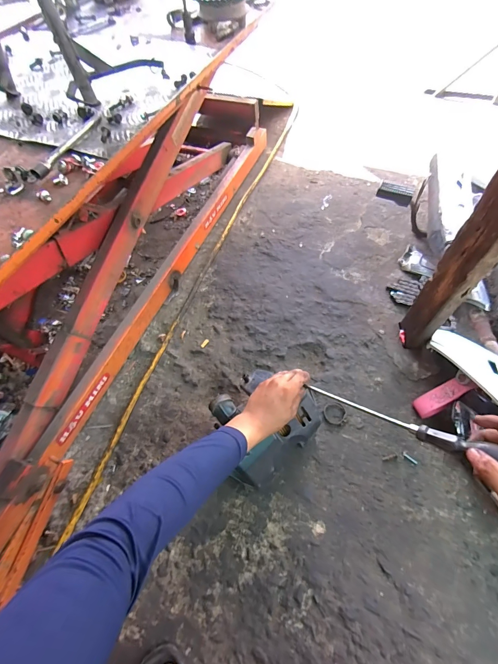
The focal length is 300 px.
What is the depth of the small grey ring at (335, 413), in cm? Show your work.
Opposite edges: (334, 402), (334, 426)
True span ~ 5.3 cm
Span in the image = 426 - 402 = 24 px
Distance from the camera = focal length * true span / span in the image = 300 * 5.3 / 24 = 66.2 cm
